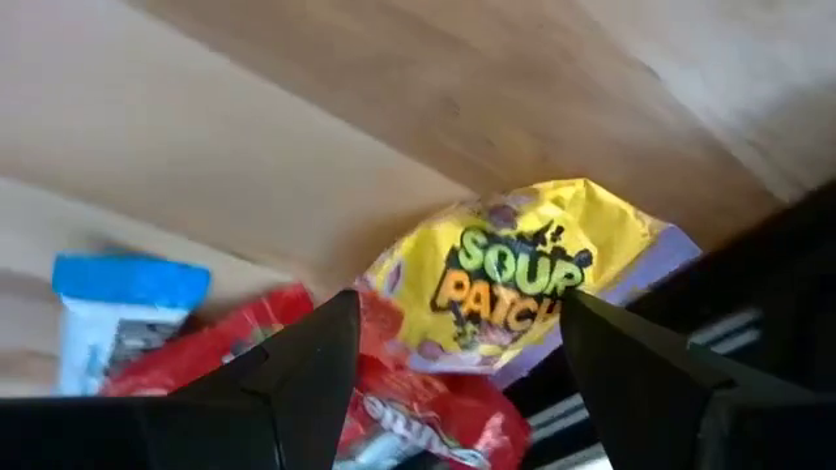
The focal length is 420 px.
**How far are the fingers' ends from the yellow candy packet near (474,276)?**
0.009 meters

